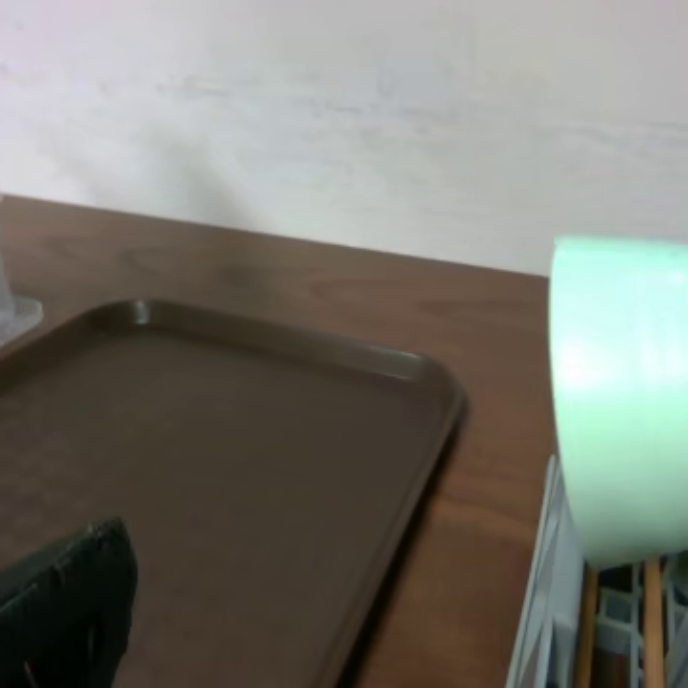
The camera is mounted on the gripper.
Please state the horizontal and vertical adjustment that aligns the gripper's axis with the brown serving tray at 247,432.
left: 111 millimeters, down: 137 millimeters
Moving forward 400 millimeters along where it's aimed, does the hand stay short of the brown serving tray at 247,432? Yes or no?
no
